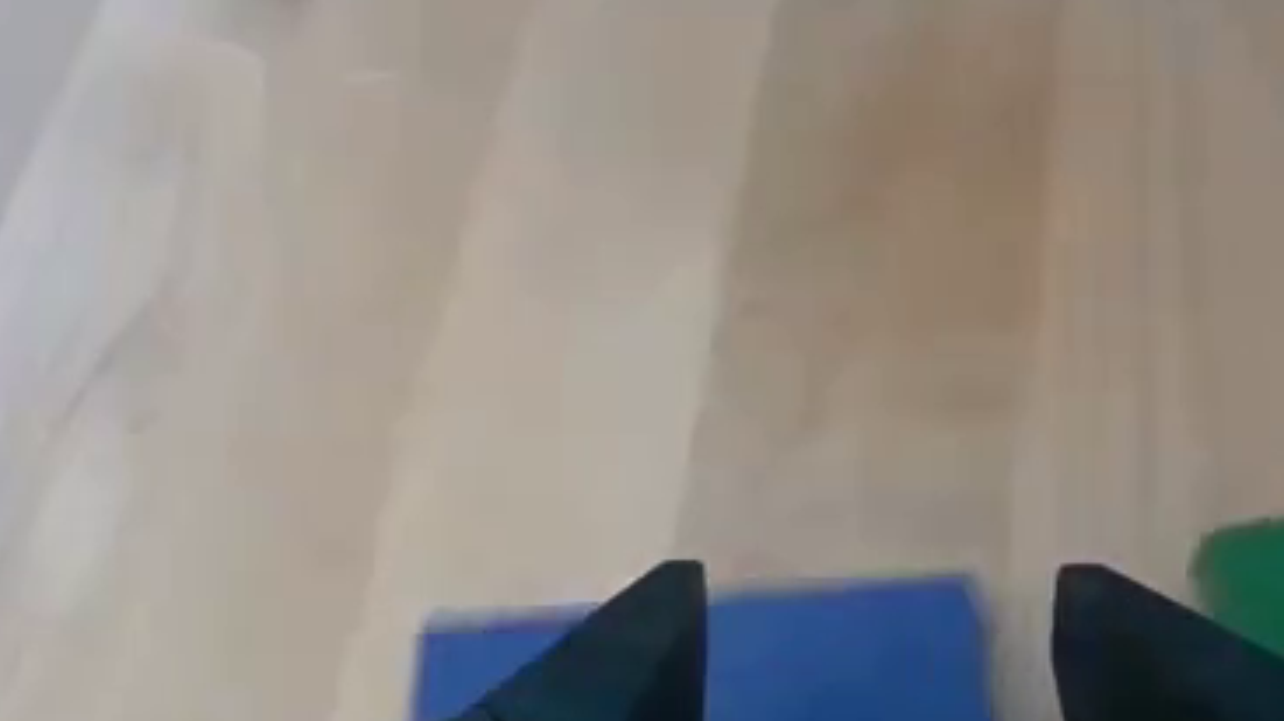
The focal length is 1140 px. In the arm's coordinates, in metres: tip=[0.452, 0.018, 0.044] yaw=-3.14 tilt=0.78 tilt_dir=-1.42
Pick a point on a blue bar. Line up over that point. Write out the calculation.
Blue bar: pixel (823, 691)
Spot straight below the gripper: (897, 701)
Gap right in the picture ≈ -0.009 m
Gap up in the picture ≈ 0.001 m
Picture right, in the arm's axes = (cos(yaw), sin(yaw)) = (cos(-3.14), sin(-3.14)) = (-1.000, -0.002)
Picture up, in the arm's axes = (-sin(yaw), cos(yaw)) = (0.002, -1.000)
Move = gap right × picture right + gap up × picture up = -0.009 × (-1.000, -0.002) + 0.001 × (0.002, -1.000) = (0.009, -0.001) m
Goal = tip + move = (0.452, 0.018) + (0.009, -0.001) = (0.461, 0.017) m
Distance to move = √(0.009² + (-0.001)²) = 0.009 m
Lined up before the move (within 0.02 m)? 0.009 < 0.02, so yes
